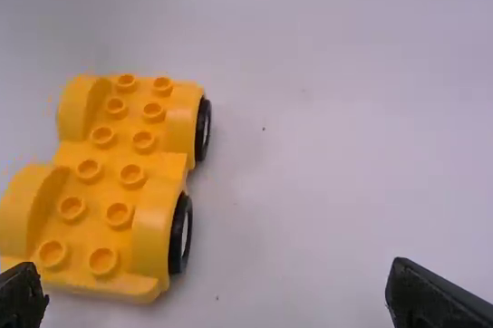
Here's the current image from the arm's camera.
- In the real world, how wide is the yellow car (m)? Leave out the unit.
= 0.057
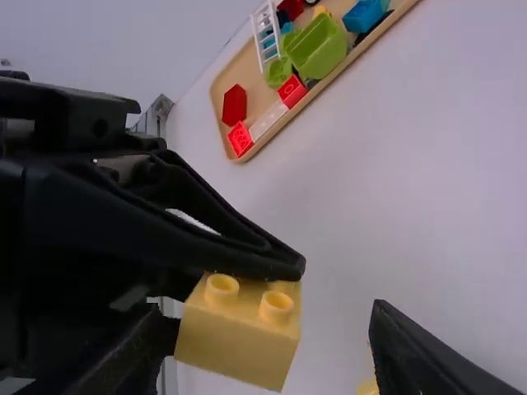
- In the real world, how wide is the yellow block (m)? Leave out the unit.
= 0.031
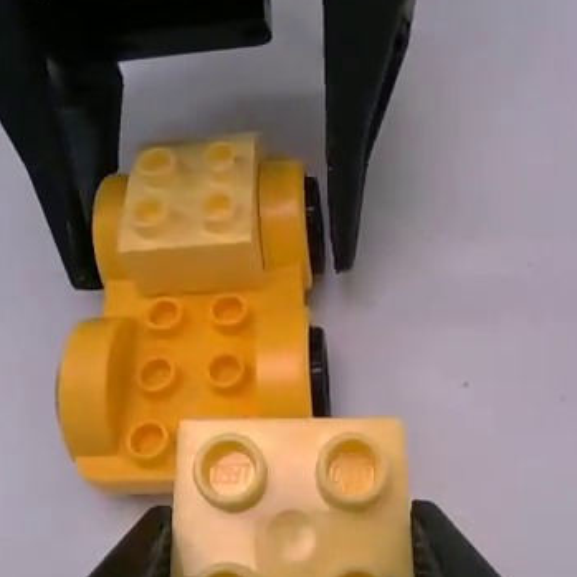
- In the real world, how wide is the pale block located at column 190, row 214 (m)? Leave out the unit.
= 0.031
